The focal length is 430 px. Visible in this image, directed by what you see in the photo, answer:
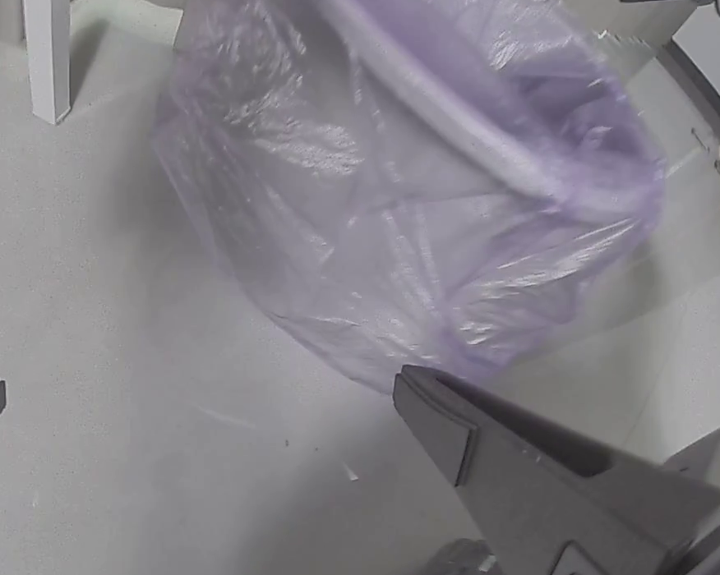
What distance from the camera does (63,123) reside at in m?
0.291

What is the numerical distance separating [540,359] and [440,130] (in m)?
0.419

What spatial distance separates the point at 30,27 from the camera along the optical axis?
0.641ft

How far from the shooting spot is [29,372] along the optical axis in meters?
0.228

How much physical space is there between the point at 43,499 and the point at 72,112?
1.047 ft

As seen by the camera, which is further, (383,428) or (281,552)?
(383,428)

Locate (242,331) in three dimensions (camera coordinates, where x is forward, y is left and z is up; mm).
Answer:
(326, 87, -36)

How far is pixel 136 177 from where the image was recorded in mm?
316

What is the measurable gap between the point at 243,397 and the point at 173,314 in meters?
0.080

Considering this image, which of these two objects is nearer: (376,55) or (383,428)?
(376,55)

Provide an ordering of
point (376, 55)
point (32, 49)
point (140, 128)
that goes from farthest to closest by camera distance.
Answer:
point (140, 128)
point (32, 49)
point (376, 55)

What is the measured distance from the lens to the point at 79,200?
280mm

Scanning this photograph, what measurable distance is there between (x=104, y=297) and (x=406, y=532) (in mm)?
295

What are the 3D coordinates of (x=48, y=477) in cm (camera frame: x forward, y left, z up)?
(21.9, 17.9, -13.4)

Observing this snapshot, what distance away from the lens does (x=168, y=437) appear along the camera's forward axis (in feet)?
0.889

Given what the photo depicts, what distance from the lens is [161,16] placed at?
39.3cm

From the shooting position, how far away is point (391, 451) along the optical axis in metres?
0.361

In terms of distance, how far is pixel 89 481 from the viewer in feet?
0.766

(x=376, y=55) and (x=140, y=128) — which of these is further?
(x=140, y=128)

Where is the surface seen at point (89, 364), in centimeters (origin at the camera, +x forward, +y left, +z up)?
(25.4, 17.5, -6.2)

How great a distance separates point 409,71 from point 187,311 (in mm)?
241

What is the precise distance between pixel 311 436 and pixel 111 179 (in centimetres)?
26.0

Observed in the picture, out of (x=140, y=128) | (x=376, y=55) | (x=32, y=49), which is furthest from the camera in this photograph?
(x=140, y=128)
